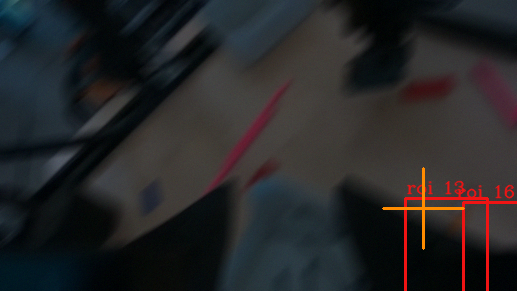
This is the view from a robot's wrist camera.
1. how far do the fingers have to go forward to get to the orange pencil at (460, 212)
4.3 inches more.
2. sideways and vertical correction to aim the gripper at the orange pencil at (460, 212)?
Roughly 7.1 inches right and 3.5 inches down.
